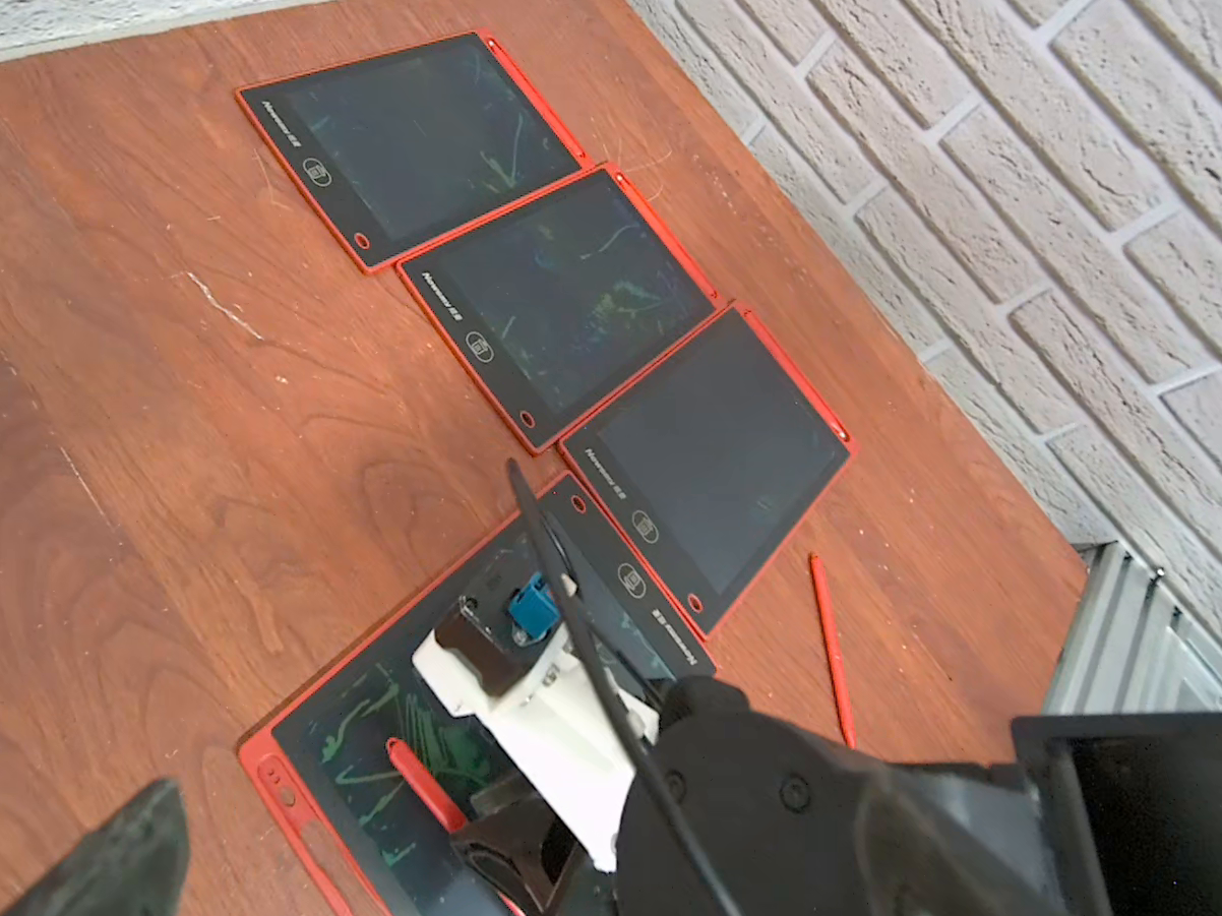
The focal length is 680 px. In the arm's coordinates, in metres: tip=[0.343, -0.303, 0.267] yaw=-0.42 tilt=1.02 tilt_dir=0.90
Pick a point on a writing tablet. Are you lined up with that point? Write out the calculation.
Writing tablet: pixel (413, 140)
Where the gripper would land if it went straight down: (322, 804)
Error right in the picture ≈ 0.006 m
Error up in the picture ≈ 0.371 m
Picture right, in the arm's axes = (cos(yaw), sin(yaw)) = (cos(-0.42), sin(-0.42)) = (0.913, -0.408)
Picture up, in the arm's axes = (-sin(yaw), cos(yaw)) = (0.408, 0.913)
Move = error right * picture right + error up * picture up = 0.006 * (0.913, -0.408) + 0.371 * (0.408, 0.913) = (0.157, 0.336) m
Goal = tip + move = (0.343, -0.303) + (0.157, 0.336) = (0.500, 0.033) m
Distance to move = sqrt(0.157^2 + 0.336^2) = 0.371 m
Lined up (within 0.02 m)? 0.371 >= 0.02, so no
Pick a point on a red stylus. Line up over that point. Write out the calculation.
Red stylus: pixel (819, 576)
Where the gripper would land if it went straight down: (322, 804)
Error right in the picture ≈ 0.302 m
Error up in the picture ≈ 0.123 m
Picture right, in the arm's axes = (cos(yaw), sin(yaw)) = (cos(-0.42), sin(-0.42)) = (0.913, -0.408)
Picture up, in the arm's axes = (-sin(yaw), cos(yaw)) = (0.408, 0.913)
Move = error right * picture right + error up * picture up = 0.302 * (0.913, -0.408) + 0.123 * (0.408, 0.913) = (0.326, -0.011) m
Goal = tip + move = (0.343, -0.303) + (0.326, -0.011) = (0.669, -0.314) m
Distance to move = sqrt(0.326^2 + (-0.011)^2) = 0.326 m
Lined up to begin with (within 0.02 m)? 0.326 >= 0.02, so no
